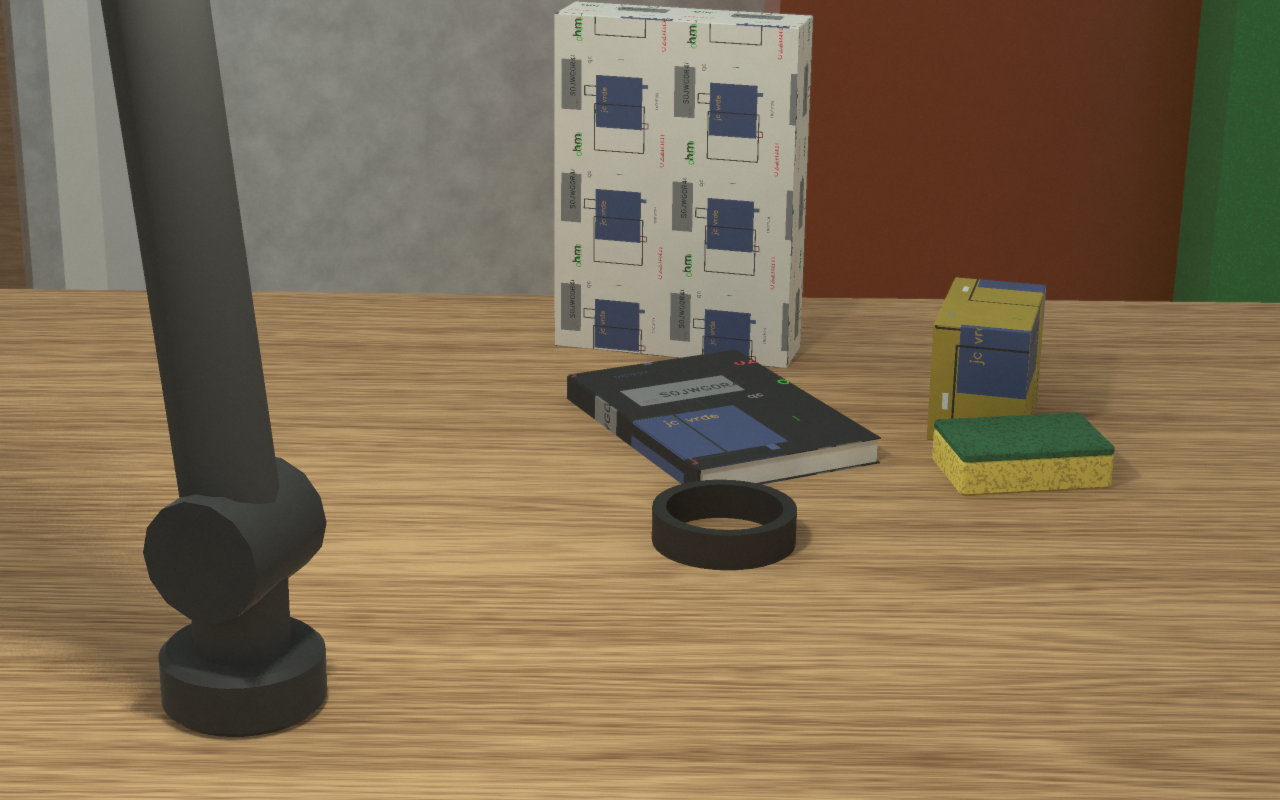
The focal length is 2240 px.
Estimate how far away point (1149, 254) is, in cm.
376.0
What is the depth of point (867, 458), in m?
1.590
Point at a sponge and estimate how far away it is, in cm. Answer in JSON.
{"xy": [1022, 453], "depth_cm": 153.3}
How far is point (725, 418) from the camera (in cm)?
162.0
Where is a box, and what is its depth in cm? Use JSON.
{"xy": [680, 180], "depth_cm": 175.6}
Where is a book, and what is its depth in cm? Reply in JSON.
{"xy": [721, 419], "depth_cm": 161.8}
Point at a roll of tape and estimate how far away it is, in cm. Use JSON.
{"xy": [724, 542], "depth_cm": 141.1}
